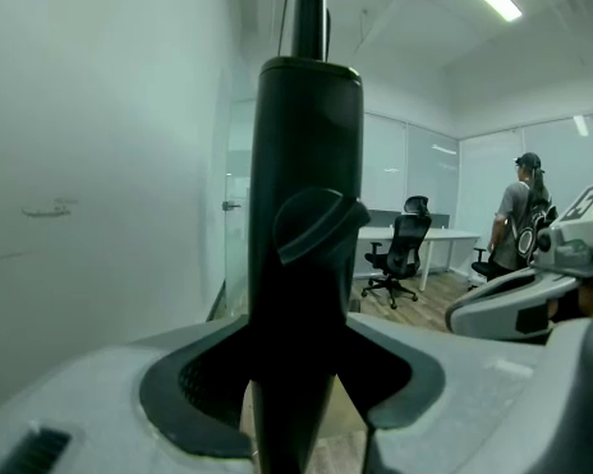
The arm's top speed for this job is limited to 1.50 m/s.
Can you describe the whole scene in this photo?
The view shows an indoor office-like room with pale walls, glass panels and a wood-look floor. A large dark upright part fills the middle of the view, with pale robot-like parts around the lower edges. Farther back are office furniture and a person standing on the right.

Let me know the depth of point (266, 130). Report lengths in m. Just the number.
0.07

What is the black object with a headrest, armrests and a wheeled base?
An office chair.

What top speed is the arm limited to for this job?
1.50 m/s

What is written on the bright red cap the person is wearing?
The cap isn't red; it's dark.

